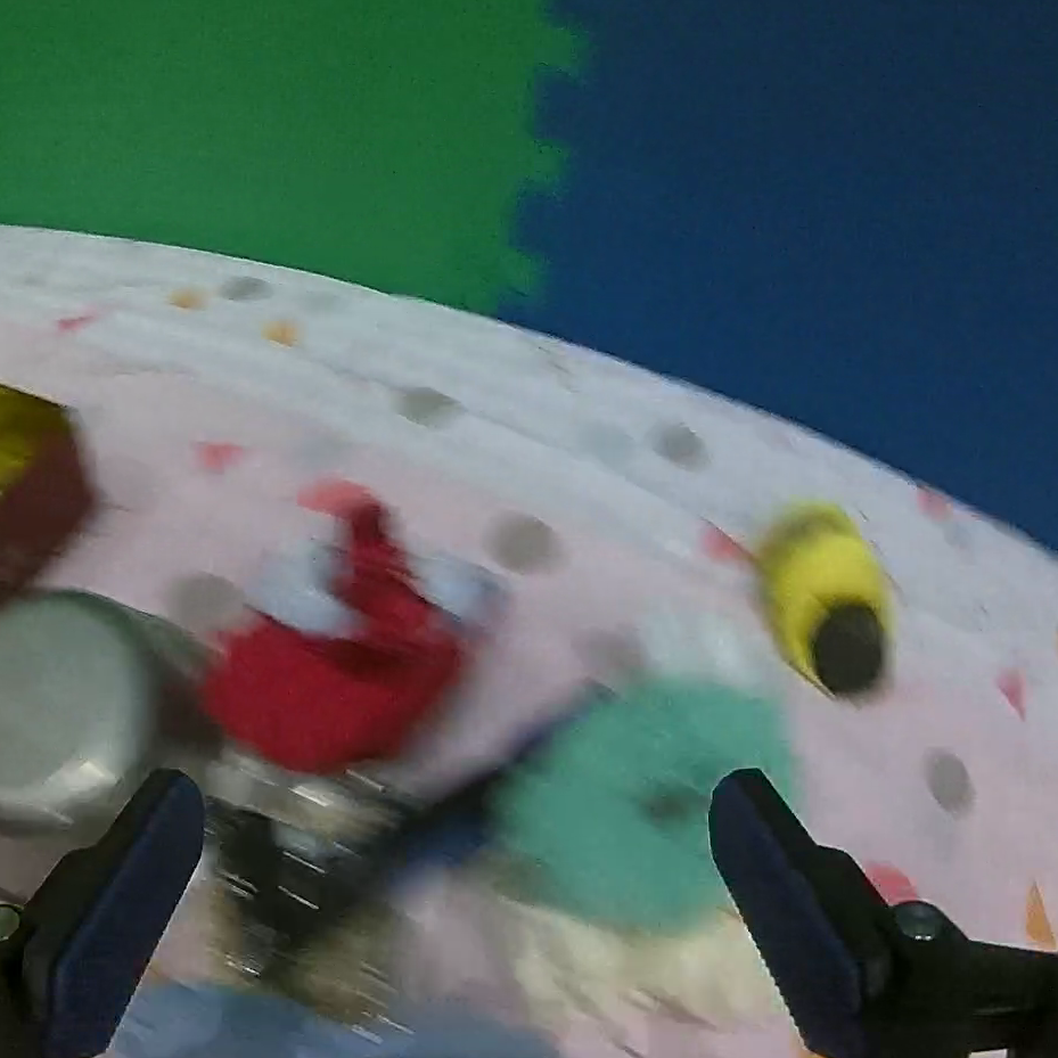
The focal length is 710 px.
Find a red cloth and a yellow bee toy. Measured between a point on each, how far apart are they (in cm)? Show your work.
Red cloth: pixel (312, 703), depth ~ 20.5 cm
Yellow bee toy: pixel (825, 595), depth ~ 27.1 cm
Gap across the image ~ 20.3 cm
Depth gap = 27.1 - 20.5 = 6.6 cm
Total distance = sqrt(gap across the image**2 + depth gap**2) = sqrt(20.3**2 + 6.6**2) = 21.3 cm
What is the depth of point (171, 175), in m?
0.430
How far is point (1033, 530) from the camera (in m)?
0.354
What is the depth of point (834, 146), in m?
0.278
